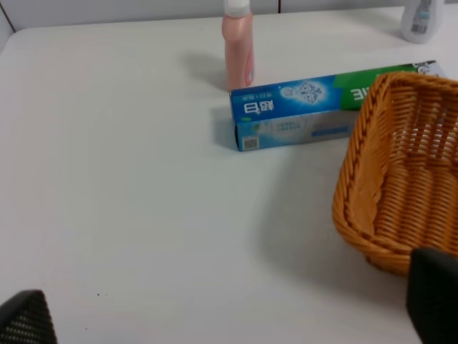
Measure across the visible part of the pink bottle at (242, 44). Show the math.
True size: about 3.5 cm
Edge pixels: (224, 45), (253, 44)
Size in the image = sqrt((253 - 224)^2 + (45 - 44)^2) = 29 px
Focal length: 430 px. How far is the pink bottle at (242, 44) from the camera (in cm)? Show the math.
Distance = focal length * true size / size in the image = 430 * 3.5 / 29 = 51.9 cm
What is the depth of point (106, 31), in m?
0.634
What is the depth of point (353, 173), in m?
0.336
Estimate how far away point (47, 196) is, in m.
0.442
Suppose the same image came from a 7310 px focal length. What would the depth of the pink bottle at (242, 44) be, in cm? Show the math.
Distance = focal length * true size / size in the image = 7310 * 3.5 / 29 = 882.2 cm
